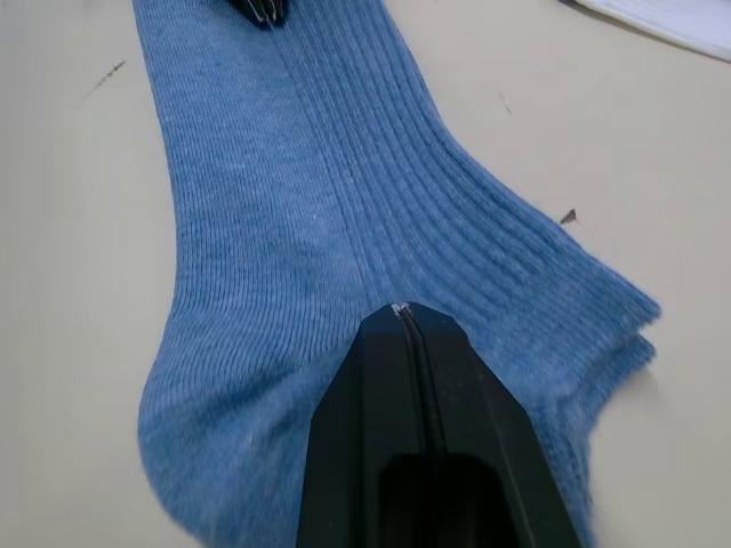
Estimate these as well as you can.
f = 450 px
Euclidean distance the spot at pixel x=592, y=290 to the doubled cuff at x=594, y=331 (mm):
9
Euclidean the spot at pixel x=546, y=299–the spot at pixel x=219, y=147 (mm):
92
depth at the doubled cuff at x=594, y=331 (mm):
91
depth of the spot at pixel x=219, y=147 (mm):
121
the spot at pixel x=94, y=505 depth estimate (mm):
78
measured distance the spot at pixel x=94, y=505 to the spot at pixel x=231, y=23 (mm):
144
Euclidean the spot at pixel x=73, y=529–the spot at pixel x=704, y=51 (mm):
228
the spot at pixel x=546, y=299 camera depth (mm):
97
